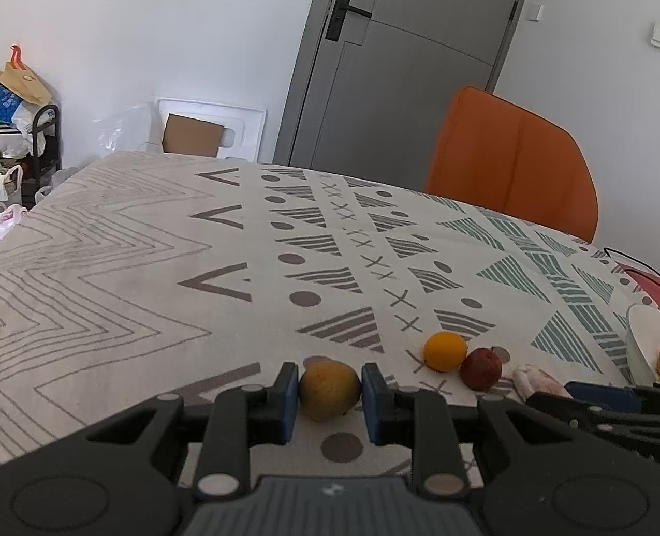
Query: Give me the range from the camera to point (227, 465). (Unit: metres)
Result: 0.064m
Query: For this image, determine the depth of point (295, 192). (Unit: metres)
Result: 0.359m
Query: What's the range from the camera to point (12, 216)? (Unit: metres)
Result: 0.971m
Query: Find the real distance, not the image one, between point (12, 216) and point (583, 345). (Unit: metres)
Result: 1.492m
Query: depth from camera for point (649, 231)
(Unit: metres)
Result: 0.781m
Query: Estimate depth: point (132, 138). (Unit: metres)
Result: 1.244m
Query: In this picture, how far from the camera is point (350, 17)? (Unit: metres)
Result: 1.292m
